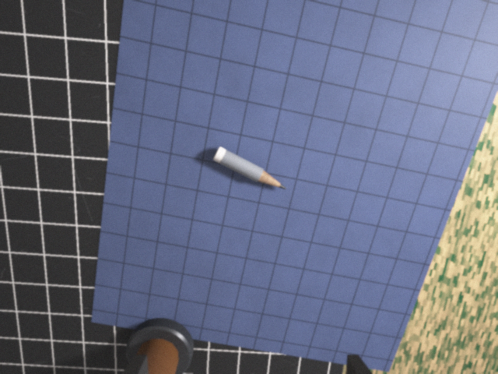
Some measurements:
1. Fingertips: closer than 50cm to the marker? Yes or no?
Yes.
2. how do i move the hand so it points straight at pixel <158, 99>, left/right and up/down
Left by 10.2cm and up by 9.3cm.
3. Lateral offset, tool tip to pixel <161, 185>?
Left by 10.6cm.
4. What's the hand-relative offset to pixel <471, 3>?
Right by 24.2cm, up by 19.3cm and forward by 29.9cm.
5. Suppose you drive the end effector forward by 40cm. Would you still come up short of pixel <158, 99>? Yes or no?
No.
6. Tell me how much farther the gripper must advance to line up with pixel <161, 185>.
30.1cm.
